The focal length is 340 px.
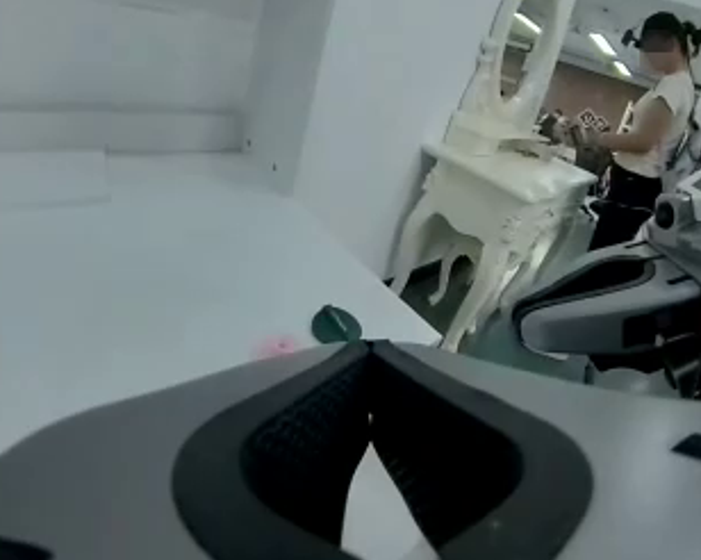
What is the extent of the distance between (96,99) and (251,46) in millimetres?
325

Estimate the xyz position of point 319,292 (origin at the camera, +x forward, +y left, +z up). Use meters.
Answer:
(0.435, 0.038, -0.016)

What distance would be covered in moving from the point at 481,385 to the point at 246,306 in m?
0.337

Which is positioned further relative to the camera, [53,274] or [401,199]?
[401,199]

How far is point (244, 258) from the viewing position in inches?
17.56

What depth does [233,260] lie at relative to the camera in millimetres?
437

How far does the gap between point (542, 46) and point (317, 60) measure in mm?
1505

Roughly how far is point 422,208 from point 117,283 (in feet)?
3.622

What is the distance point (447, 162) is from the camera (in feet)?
3.738

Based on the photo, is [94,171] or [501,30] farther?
[501,30]

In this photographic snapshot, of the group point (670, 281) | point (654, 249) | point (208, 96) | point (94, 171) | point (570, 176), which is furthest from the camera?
point (570, 176)

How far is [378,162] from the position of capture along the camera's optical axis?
107.4cm

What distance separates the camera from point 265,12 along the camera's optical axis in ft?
1.735

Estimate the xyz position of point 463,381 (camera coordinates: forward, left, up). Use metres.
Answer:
(0.085, -0.027, -0.026)

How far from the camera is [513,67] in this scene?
133.0 centimetres

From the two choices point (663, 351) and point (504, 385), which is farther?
point (663, 351)

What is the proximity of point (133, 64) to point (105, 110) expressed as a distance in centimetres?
9.9

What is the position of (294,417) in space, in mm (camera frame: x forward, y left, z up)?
(77, 12, -30)

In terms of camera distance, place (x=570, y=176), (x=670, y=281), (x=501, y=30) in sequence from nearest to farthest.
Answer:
(x=670, y=281) < (x=501, y=30) < (x=570, y=176)

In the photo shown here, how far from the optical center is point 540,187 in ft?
3.484

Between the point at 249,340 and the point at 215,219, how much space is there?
0.754 ft

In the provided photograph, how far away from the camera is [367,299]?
1.463 feet

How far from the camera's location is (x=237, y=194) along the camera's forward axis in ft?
1.867
